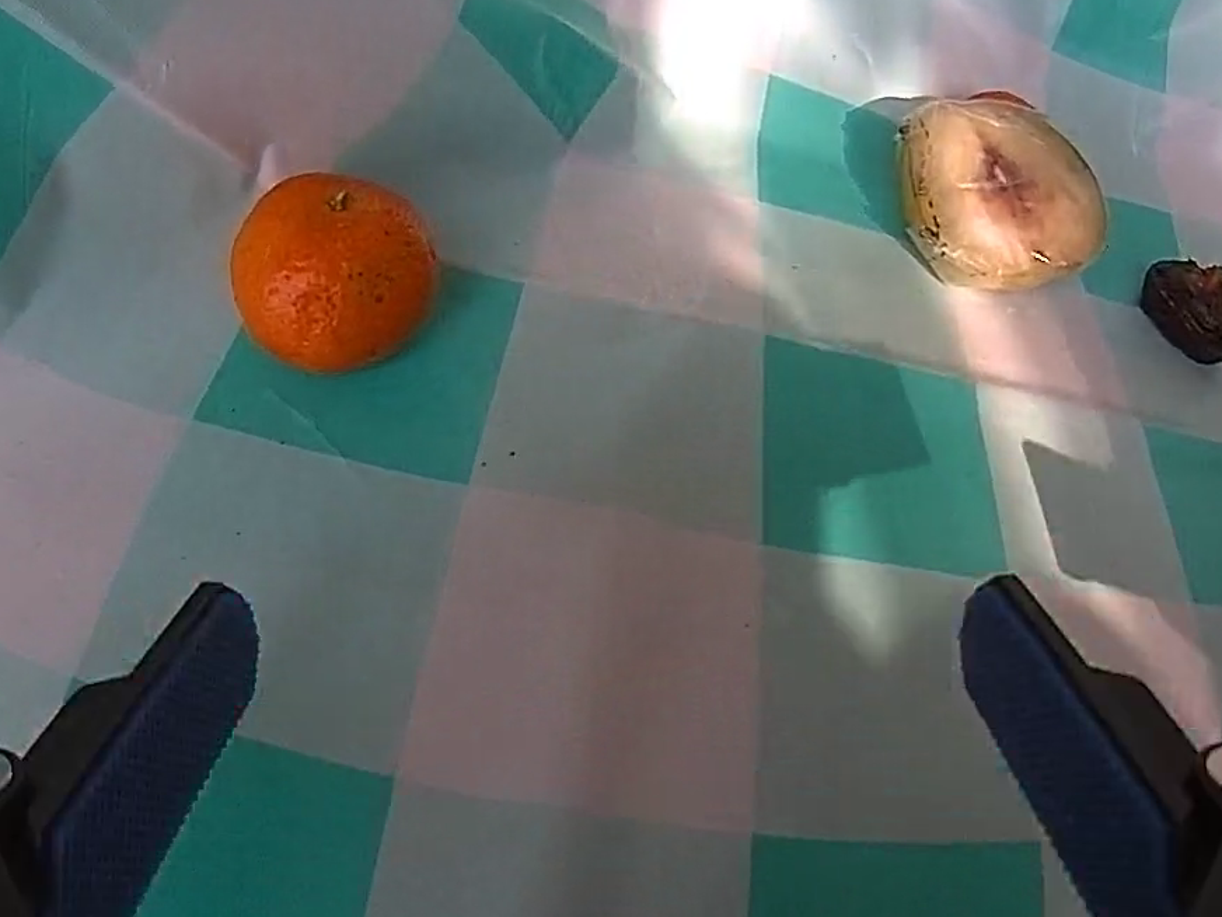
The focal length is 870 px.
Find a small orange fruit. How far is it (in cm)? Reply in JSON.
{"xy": [331, 258], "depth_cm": 15.2}
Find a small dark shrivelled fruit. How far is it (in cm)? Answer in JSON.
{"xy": [1187, 303], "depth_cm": 22.9}
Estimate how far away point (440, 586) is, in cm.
14.2
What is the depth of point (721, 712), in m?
0.135
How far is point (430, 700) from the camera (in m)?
0.128
